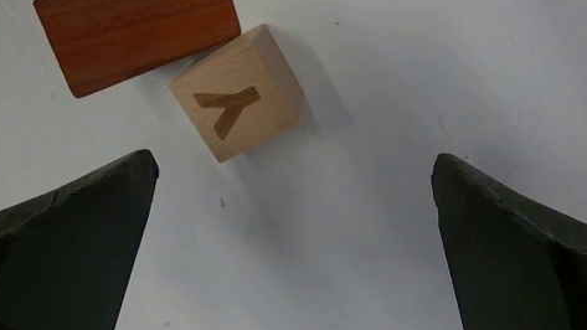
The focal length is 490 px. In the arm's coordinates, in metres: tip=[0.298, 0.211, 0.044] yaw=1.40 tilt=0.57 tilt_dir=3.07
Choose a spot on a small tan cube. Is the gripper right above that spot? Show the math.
Small tan cube: pixel (242, 96)
Spot straight below the gripper: (300, 125)
Gap right in the image ≈ -0.016 m
Gap up in the image ≈ 0.020 m
Image right, in the arm's axes = (cos(yaw), sin(yaw)) = (cos(1.40), sin(1.40)) = (0.170, 0.985)
Image up, in the arm's axes = (-sin(yaw), cos(yaw)) = (-0.985, 0.170)
Move = gap right × image right + gap up × image up = -0.016 × (0.170, 0.985) + 0.020 × (-0.985, 0.170) = (-0.022, -0.012) m
New position = tip + move = (0.298, 0.211) + (-0.022, -0.012) = (0.276, 0.199) m
Distance to move = √((-0.022)² + (-0.012)²) = 0.025 m
Lined up (within 0.02 m)? 0.025 ≥ 0.02, so no
